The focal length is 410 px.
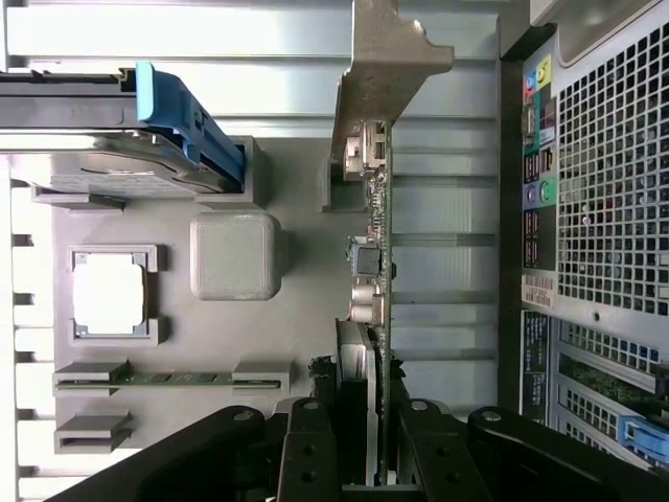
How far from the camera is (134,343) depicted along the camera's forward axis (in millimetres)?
261

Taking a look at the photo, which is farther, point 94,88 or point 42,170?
point 42,170

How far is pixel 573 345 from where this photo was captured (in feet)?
0.789

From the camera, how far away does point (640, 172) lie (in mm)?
167

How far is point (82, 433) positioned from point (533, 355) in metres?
0.288

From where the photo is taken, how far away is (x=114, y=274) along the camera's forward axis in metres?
0.255

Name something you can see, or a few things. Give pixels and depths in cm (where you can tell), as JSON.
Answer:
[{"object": "gpu", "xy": [378, 242]}, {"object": "silver metal end bracket", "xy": [381, 62], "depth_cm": 10.0}]

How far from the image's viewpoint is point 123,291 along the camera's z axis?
255 mm

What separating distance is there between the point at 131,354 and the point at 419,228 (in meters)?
0.209

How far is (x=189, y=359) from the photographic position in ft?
0.893

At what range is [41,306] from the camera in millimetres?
279

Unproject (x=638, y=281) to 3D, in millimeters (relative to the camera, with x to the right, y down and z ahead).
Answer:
(125, 11, 167)

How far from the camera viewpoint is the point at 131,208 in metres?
0.269

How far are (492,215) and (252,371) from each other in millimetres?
187

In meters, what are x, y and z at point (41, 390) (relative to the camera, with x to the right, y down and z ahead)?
(-0.201, 0.093, 0.280)

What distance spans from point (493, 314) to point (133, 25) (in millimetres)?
312

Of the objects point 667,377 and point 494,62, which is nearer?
point 667,377

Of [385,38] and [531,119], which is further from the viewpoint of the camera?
[531,119]
